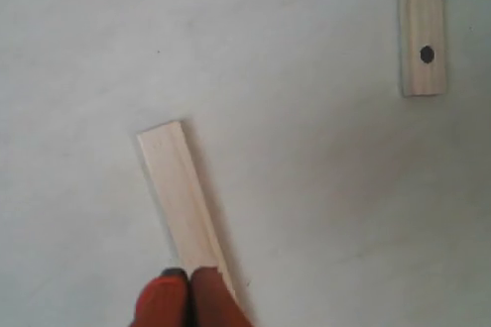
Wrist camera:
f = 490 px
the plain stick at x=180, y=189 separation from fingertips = 79 mm.
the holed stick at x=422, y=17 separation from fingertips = 168 mm.
